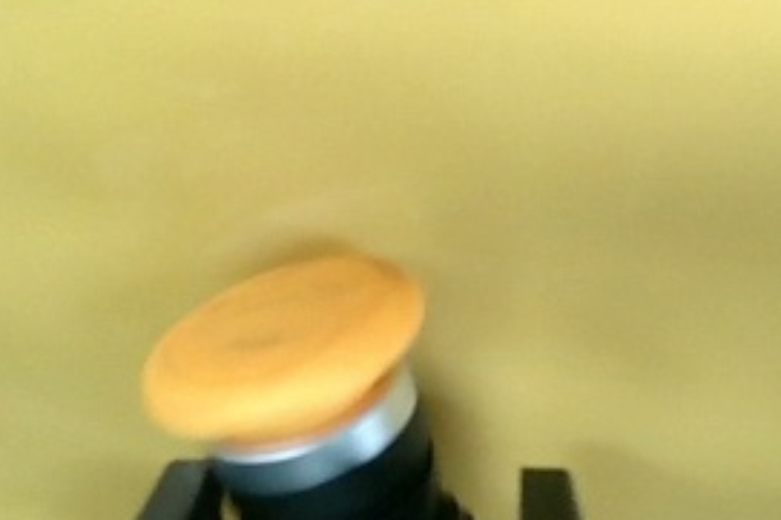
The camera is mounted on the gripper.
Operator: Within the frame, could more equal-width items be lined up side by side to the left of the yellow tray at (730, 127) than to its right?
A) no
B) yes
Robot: B
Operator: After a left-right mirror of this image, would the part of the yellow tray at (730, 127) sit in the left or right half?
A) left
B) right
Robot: A
